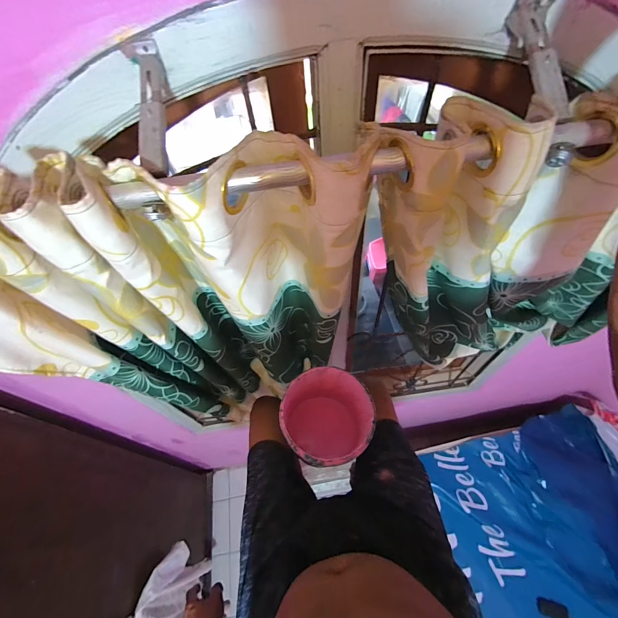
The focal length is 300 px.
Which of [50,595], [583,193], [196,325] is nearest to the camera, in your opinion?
[583,193]

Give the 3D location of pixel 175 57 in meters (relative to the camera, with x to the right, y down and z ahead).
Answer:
(-0.140, -0.264, 0.316)

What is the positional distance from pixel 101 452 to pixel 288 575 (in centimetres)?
101.9

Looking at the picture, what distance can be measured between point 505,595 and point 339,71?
1947 mm

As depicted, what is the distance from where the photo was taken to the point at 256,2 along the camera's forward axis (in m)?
0.291

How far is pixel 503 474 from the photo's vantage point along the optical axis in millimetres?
1499

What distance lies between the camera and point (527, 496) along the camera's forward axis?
1.442 m

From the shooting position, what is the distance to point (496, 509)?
4.671 feet

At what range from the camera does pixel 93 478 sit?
42.28 inches

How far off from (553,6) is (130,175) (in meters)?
0.473

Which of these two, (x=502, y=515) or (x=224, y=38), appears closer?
(x=224, y=38)

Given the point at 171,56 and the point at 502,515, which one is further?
the point at 502,515

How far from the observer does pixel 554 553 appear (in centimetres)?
134.0

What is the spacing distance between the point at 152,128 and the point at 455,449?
180.6 cm

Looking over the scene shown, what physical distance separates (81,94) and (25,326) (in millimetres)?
273

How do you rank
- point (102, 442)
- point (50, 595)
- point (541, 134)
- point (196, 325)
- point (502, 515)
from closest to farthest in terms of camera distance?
point (541, 134) → point (196, 325) → point (50, 595) → point (102, 442) → point (502, 515)

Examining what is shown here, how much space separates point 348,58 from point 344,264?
0.228m

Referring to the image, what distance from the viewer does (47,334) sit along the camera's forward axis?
1.234 ft

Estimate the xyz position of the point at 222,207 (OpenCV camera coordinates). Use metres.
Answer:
(-0.084, -0.098, 0.291)

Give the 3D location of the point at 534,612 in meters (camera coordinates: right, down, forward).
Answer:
(0.942, 1.266, 1.255)

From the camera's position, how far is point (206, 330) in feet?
1.554

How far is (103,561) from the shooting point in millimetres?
1072
